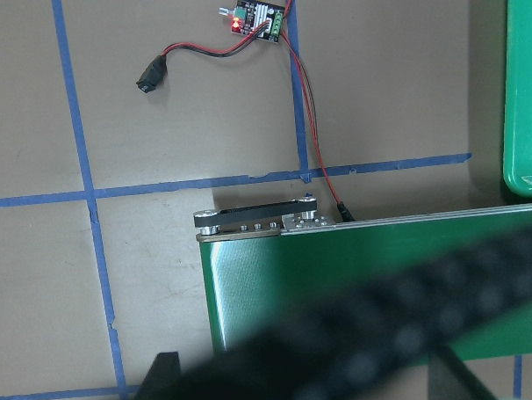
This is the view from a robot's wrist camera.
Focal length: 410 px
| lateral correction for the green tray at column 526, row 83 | Right. |
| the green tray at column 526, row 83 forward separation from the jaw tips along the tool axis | 29.4 centimeters. |
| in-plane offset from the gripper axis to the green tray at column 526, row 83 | Right by 26.0 centimeters, then up by 16.3 centimeters. |
